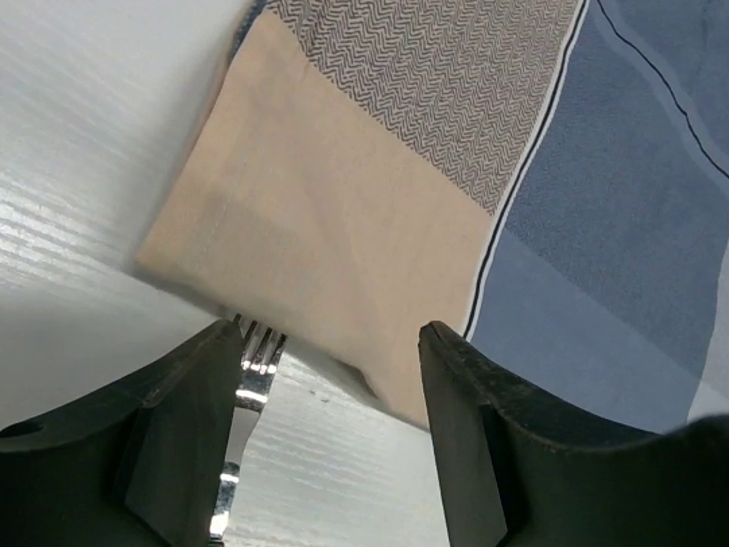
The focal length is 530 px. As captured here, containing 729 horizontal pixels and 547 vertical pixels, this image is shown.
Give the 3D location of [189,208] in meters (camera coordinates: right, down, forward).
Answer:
(-0.059, -0.022, 0.176)

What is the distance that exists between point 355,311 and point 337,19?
0.119 metres

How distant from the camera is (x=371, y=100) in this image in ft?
0.721

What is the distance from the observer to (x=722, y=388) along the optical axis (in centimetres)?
37.2

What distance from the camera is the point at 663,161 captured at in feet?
1.131

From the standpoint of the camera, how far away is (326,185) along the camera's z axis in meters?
0.206

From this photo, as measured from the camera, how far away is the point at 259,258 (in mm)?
189

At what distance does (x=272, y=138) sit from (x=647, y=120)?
262 millimetres

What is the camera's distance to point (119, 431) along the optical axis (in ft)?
0.245

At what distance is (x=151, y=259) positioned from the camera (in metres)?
0.169

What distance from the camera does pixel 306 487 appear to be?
19.5cm

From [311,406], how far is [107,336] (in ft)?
0.253

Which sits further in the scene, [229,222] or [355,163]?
[355,163]

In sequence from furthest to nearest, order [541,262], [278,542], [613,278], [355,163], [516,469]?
1. [613,278]
2. [541,262]
3. [355,163]
4. [278,542]
5. [516,469]

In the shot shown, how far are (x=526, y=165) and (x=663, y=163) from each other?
135 mm

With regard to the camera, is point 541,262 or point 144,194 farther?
point 541,262

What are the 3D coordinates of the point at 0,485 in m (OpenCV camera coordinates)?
(-0.035, 0.020, 0.049)

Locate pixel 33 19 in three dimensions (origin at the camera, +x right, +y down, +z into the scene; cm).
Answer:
(-10.0, -7.6, 15.4)

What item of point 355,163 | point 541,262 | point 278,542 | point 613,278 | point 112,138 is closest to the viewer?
point 112,138

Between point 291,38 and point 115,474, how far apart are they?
0.173 metres

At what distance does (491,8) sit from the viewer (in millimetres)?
263

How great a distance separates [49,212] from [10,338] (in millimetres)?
38

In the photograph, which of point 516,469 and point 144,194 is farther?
point 144,194
